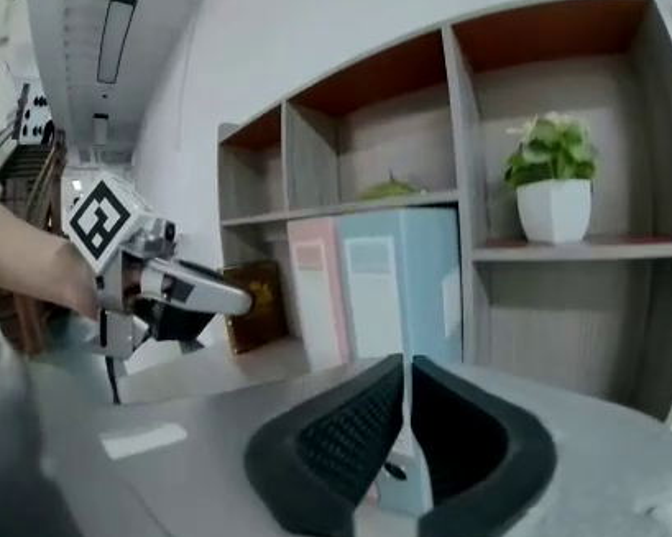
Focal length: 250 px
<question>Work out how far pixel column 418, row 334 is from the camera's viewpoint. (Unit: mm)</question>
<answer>about 181 mm</answer>
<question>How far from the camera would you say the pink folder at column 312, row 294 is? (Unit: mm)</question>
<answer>about 227 mm</answer>
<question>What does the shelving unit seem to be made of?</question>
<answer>Wood or wood-look board</answer>
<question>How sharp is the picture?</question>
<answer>It is somewhat soft and blurry, with little fine detail.</answer>
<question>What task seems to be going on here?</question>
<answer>Handling or arranging binders at a shelf</answer>
